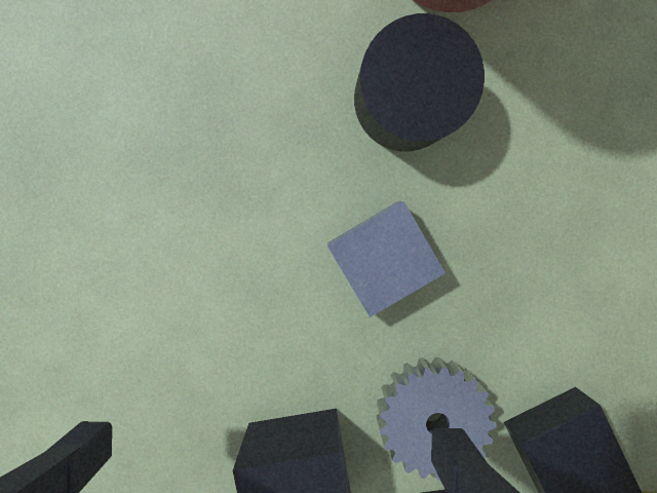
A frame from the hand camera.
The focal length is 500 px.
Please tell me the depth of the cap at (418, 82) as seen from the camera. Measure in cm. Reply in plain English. About 14.3 centimeters.
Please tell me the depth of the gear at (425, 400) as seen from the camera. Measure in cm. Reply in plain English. About 17.0 centimeters.
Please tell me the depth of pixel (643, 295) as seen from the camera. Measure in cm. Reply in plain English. About 17.9 centimeters.
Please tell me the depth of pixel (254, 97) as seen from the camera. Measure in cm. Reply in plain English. About 17.2 centimeters.
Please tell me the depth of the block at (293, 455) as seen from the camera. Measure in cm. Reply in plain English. About 15.3 centimeters.
